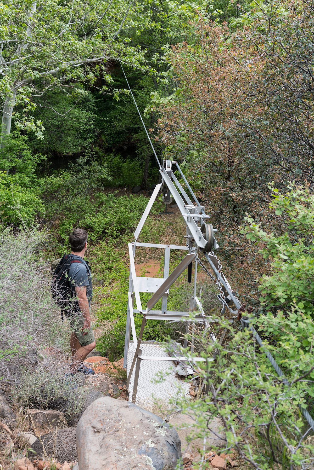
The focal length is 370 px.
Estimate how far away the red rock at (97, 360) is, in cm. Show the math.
Opposite edges: (83, 360), (108, 359)
Real size ≈ 32.6 cm
Size in pixels = sqrt((108 - 83)^2 + (360 - 359)^2) = 25 px
Distance = focal length * real size / size in pixels = 370 * 32.6 / 25 = 482.5 cm
